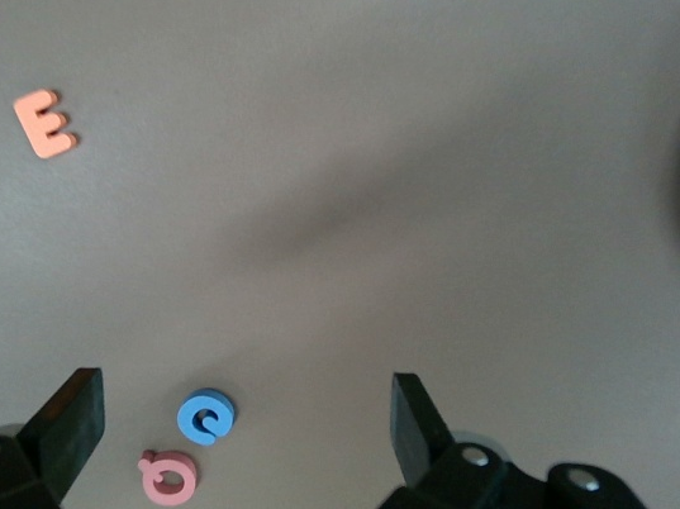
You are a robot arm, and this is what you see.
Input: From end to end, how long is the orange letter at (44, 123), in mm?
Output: Approximately 33 millimeters.
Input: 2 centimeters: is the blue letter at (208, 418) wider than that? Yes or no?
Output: Yes.
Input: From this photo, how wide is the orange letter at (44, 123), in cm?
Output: That'd be about 2.2 centimeters.
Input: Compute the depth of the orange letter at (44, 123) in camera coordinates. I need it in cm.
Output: 25.1 centimeters or so.
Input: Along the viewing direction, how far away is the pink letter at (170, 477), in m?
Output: 0.302 meters from the camera.
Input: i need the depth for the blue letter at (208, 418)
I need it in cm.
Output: Close to 28.8 centimeters.
